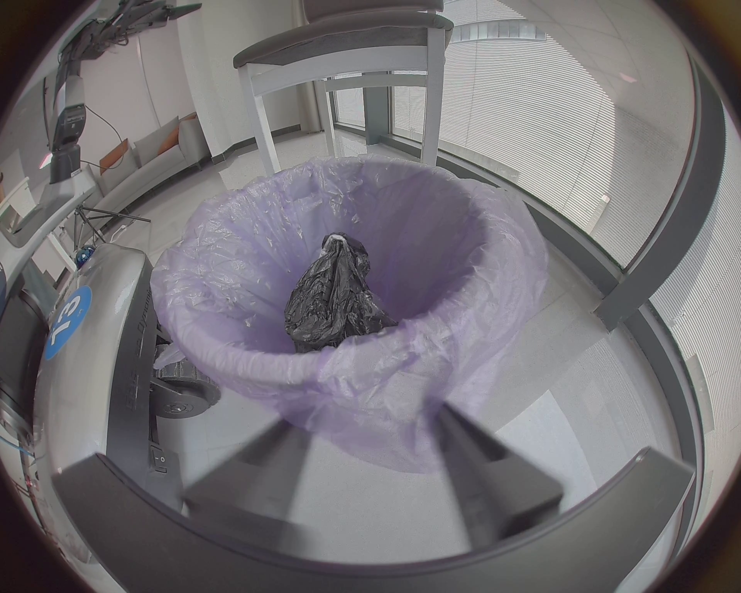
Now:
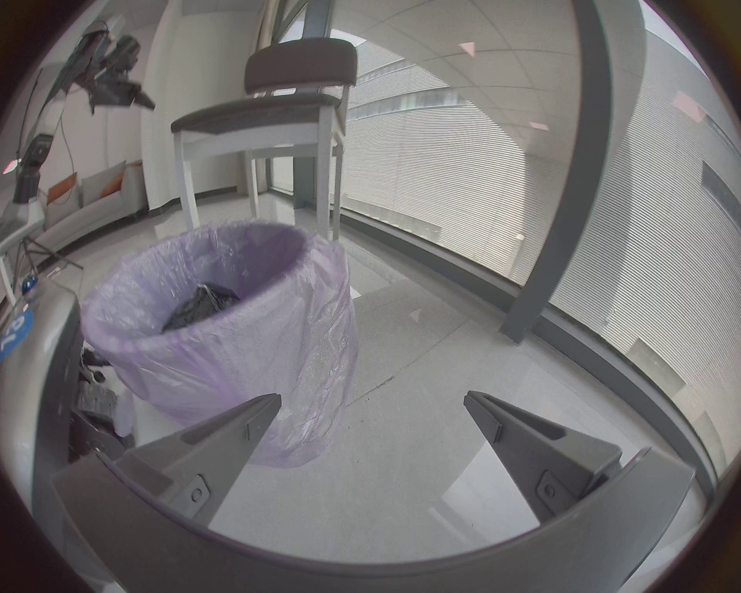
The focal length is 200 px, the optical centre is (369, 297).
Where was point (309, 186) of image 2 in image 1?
[383, 120]
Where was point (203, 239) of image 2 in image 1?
[304, 178]
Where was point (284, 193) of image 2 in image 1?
[354, 129]
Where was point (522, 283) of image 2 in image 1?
[622, 263]
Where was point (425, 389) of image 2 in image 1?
[521, 362]
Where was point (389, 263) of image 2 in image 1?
hidden
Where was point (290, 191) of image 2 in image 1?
[361, 126]
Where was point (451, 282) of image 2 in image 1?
[550, 245]
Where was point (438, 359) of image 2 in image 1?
[536, 331]
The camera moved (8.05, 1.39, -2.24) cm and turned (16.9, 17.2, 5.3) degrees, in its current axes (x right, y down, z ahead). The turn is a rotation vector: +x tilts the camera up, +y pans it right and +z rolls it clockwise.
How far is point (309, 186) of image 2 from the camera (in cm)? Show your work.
Match in image 1: (383, 120)
Lens distortion: too large to triangulate
Depth ≈ 127.2 cm
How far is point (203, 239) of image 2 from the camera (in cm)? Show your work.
Match in image 1: (304, 178)
Lens distortion: too large to triangulate
Depth ≈ 20.9 cm
